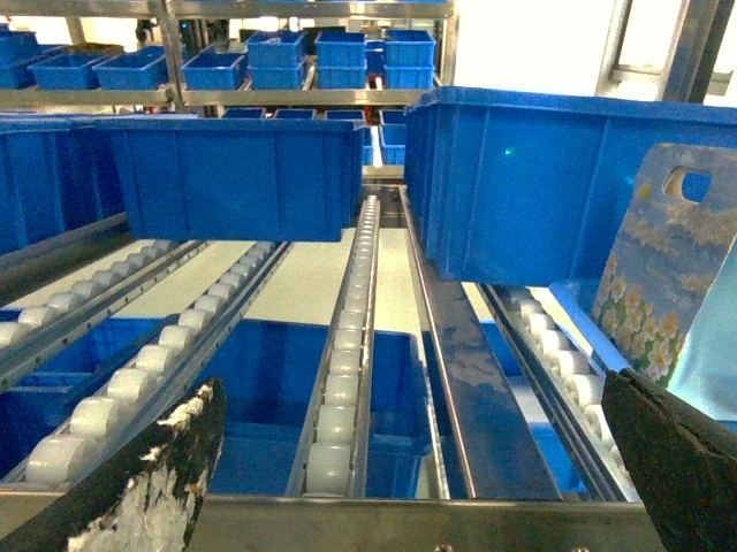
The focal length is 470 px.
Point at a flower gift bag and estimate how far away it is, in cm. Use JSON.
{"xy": [674, 244], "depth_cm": 28.0}
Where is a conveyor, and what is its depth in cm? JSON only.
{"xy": [498, 495], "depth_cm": 21.6}
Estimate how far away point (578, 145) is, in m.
0.389
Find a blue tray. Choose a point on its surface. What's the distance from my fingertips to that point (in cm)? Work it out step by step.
Where the fingertips would meet: pixel (421, 391), depth: about 10.0 cm
Blue tray: pixel (521, 178), depth: about 40.2 cm
Forward = object depth - fingertip depth = 40.2 - 10.0 = 30.2 cm
Right of the fingertips: about 11.2 cm
Down from the fingertips: about -11.6 cm
Straight-line distance = sqrt(forward^2 + right^2 + down^2) = sqrt(30.2^2 + 11.2^2 + (-11.6)^2) = 34.2 cm
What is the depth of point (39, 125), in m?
0.548
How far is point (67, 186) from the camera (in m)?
0.567
